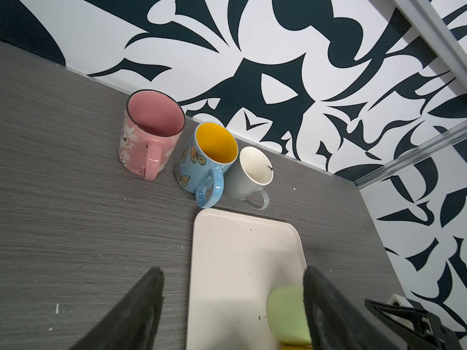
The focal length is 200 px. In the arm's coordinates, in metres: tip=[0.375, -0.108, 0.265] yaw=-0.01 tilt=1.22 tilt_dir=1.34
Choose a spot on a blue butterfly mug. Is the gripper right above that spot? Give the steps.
Blue butterfly mug: at (193, 163)
Going straight down, the gripper lands at: (136, 318)
Offset right in the picture ≈ 0.021 m
Offset up in the picture ≈ 0.195 m
Picture right, in the arm's axes = (cos(yaw), sin(yaw)) = (cos(-0.01), sin(-0.01)) = (1.000, -0.010)
Picture up, in the arm's axes = (-sin(yaw), cos(yaw)) = (0.010, 1.000)
Move = offset right × picture right + offset up × picture up = 0.021 × (1.000, -0.010) + 0.195 × (0.010, 1.000) = (0.023, 0.195) m
Goal = tip + move = (0.375, -0.108) + (0.023, 0.195) = (0.398, 0.087) m
Length of the move = √(0.023² + 0.195²) = 0.196 m
Lined up (within 0.02 m)? 0.196 ≥ 0.02, so no
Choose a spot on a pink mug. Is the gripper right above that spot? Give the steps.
Pink mug: at (155, 117)
Going straight down, the gripper lands at: (136, 318)
Offset right in the picture ≈ -0.060 m (measured parallel to the ground, though from here the point appears right of the landing spot)
Offset up in the picture ≈ 0.258 m
Picture right, in the arm's axes = (cos(yaw), sin(yaw)) = (cos(-0.01), sin(-0.01)) = (1.000, -0.010)
Picture up, in the arm's axes = (-sin(yaw), cos(yaw)) = (0.010, 1.000)
Move = offset right × picture right + offset up × picture up = -0.060 × (1.000, -0.010) + 0.258 × (0.010, 1.000) = (-0.057, 0.259) m
Goal = tip + move = (0.375, -0.108) + (-0.057, 0.259) = (0.318, 0.151) m
Length of the move = √((-0.057)² + 0.259²) = 0.265 m
Lined up (within 0.02 m)? 0.265 ≥ 0.02, so no
